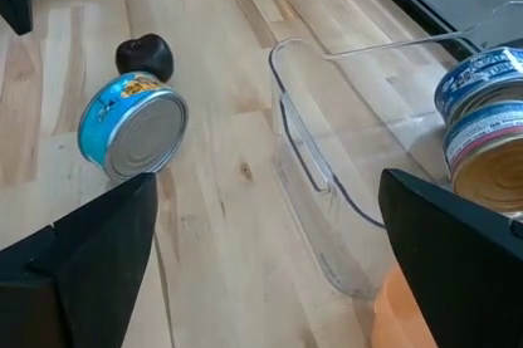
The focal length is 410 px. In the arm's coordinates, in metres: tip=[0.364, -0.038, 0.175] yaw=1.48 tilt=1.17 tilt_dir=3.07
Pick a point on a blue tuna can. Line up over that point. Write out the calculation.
Blue tuna can: at (133, 122)
Spot straight below the gripper: below the picture
Gap right in the picture ~ -0.090 m
Gap up in the picture ~ 0.143 m
Picture right, in the arm's axes = (cos(yaw), sin(yaw)) = (cos(1.48), sin(1.48)) = (0.091, 0.996)
Picture up, in the arm's axes = (-sin(yaw), cos(yaw)) = (-0.996, 0.091)
Move = gap right * picture right + gap up * picture up = -0.090 * (0.091, 0.996) + 0.143 * (-0.996, 0.091) = (-0.151, -0.077) m
Target = tip + move = (0.364, -0.038) + (-0.151, -0.077) = (0.213, -0.115) m
Length of the move = sqrt((-0.151)**2 + (-0.077)**2) = 0.169 m
Lined up already (within 0.02 m)? 0.169 >= 0.02, so no
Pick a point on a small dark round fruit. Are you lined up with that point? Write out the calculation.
Small dark round fruit: at (145, 55)
Spot straight below the gripper: below the picture
Gap right in the picture ~ -0.106 m
Gap up in the picture ~ 0.256 m
Picture right, in the arm's axes = (cos(yaw), sin(yaw)) = (cos(1.48), sin(1.48)) = (0.091, 0.996)
Picture up, in the arm's axes = (-sin(yaw), cos(yaw)) = (-0.996, 0.091)
Move = gap right * picture right + gap up * picture up = -0.106 * (0.091, 0.996) + 0.256 * (-0.996, 0.091) = (-0.265, -0.082) m
Target = tip + move = (0.364, -0.038) + (-0.265, -0.082) = (0.099, -0.120) m
Length of the move = sqrt((-0.265)**2 + (-0.082)**2) = 0.277 m
Lined up (within 0.02 m)? 0.277 >= 0.02, so no
